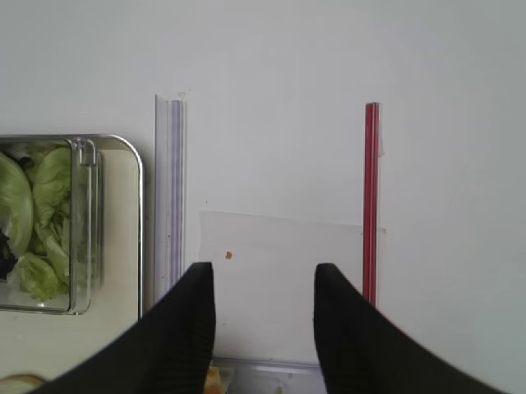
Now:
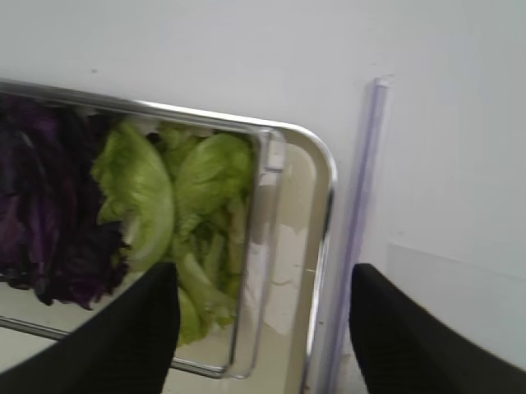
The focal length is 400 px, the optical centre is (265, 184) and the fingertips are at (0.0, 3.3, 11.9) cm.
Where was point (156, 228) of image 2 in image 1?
[22, 220]
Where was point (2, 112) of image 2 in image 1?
out of view
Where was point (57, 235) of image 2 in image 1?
out of view
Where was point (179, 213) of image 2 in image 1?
[38, 208]
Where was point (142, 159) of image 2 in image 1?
[9, 173]
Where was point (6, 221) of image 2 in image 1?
out of view
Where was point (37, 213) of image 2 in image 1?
out of view
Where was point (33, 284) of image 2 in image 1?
out of view
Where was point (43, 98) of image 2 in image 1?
out of view
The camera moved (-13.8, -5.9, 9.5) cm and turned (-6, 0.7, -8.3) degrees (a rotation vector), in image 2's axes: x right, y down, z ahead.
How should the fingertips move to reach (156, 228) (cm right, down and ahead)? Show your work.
In image 1: (22, 220)
Lens distortion: small
With the camera's turn undone = (22, 220) rotated by (6, -0.7, 8.3) degrees = (15, 142)
Disparity in x = 15 - 156 = -141 px
Pixels from centre = 15 - 265 = -250 px
Depth = (focal length * move right - pixels from centre * move ahead) / disparity = (400 * (-13.8) - (-250) * 9.5) / (-141) = (-5520 - (-2375)) / (-141) = -3145 / (-141) = 22.3 cm
Right of the camera = (x - centre x) * depth / focal length = (156 - 265) * 22.3 / 400 = -6.1 cm
Down from the camera = (y - centre y) * depth / focal length = (228 - 184) * 22.3 / 400 = 2.5 cm
From the fingertips = (right, down, depth) - fingertips = (-6.1, 2.5, 22.3) - (0.0, 3.3, 11.9) = (-6.1, -0.8, 10.4) cm
Is that point where the fingertips would close? no
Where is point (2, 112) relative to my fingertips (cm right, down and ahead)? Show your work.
In image 1: out of view, so can't triangulate
Estimated depth ~ 22.9 cm
Right of the camera ~ -14.9 cm
Down from the camera ~ -4.1 cm
From the fingertips = (right, down, depth) - fingertips = (-14.9, -4.1, 22.9) - (0.0, 3.3, 11.9) = (-14.9, -7.4, 11.0) cm
Is that point where the fingertips would close? no
